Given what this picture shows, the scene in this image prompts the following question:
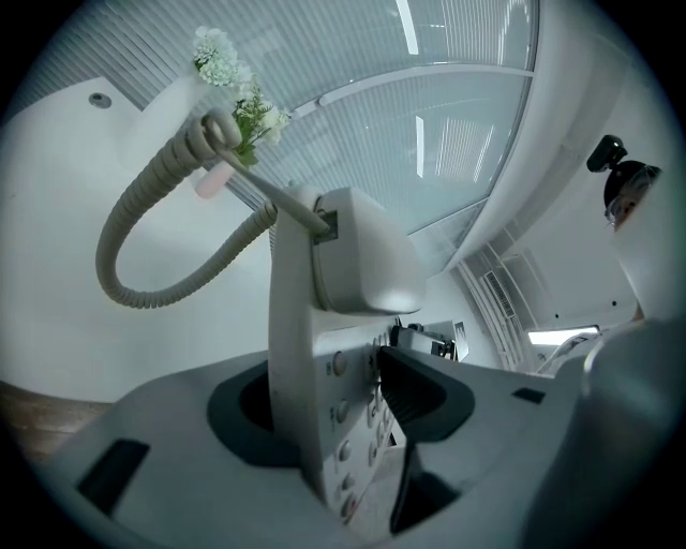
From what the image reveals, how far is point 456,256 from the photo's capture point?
243.0 centimetres

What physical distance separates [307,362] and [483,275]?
3659 mm

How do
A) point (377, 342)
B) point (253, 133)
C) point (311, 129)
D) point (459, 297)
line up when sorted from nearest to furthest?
point (377, 342) → point (253, 133) → point (311, 129) → point (459, 297)

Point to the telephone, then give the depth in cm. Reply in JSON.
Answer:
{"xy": [323, 354], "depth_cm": 5.3}

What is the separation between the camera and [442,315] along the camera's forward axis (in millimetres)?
2751

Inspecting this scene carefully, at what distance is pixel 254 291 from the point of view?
424mm

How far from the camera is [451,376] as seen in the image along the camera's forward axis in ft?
0.161

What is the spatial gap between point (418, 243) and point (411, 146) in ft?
3.299

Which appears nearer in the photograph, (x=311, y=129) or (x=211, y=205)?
(x=211, y=205)

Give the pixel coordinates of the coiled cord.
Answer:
(134, 252)

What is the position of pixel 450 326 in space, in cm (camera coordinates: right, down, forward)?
(15.5, 7.8, 20.4)

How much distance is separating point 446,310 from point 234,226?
3.400 metres

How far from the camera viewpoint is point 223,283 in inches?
12.94

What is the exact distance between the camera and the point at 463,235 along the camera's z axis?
170.8 centimetres

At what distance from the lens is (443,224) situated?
129.2 cm

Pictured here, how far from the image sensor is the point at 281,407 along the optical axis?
4.8cm

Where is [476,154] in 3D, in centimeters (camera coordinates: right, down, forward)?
(80.9, -72.2, 68.5)

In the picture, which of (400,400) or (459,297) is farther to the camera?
(459,297)

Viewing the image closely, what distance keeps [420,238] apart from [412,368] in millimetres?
1523
